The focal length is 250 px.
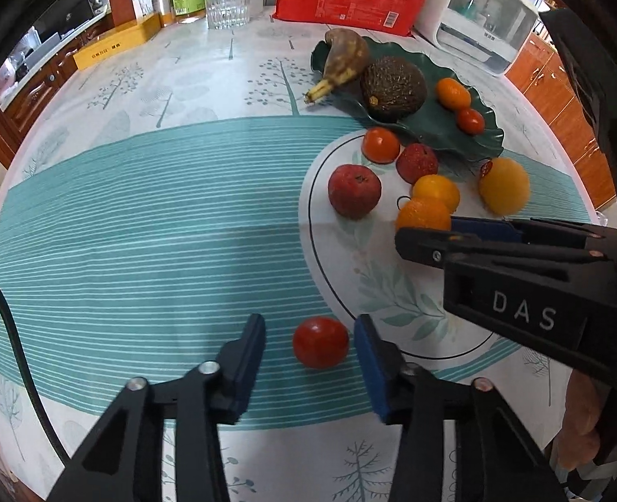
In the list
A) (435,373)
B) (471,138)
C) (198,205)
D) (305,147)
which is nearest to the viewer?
(435,373)

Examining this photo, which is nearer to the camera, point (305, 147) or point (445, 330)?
point (445, 330)

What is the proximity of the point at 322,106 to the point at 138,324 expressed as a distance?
0.230 m

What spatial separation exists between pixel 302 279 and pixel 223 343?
59 millimetres

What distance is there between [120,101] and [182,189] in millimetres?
194

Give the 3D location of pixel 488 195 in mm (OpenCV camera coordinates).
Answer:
(160, -51, 178)

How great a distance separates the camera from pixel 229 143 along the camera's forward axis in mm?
178

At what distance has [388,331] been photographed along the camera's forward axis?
14.0 cm

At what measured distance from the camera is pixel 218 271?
141mm

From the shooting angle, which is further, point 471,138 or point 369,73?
point 471,138

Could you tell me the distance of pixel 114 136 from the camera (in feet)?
0.566

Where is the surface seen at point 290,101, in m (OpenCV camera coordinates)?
(-0.017, -0.141, 0.206)

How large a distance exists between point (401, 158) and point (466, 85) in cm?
23.9

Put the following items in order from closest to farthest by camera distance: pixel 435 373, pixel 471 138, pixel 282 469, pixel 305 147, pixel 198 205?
pixel 282 469 < pixel 435 373 < pixel 198 205 < pixel 305 147 < pixel 471 138

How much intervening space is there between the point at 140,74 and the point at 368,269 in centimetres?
37.2

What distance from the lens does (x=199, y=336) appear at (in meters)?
0.126

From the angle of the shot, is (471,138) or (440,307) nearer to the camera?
(440,307)

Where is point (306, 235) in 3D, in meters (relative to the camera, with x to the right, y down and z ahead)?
(-0.001, -0.010, 0.156)

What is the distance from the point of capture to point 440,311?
149mm

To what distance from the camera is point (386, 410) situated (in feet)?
0.204

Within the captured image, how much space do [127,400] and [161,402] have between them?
12 millimetres

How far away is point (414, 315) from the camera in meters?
0.146

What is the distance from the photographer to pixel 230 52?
24.3cm
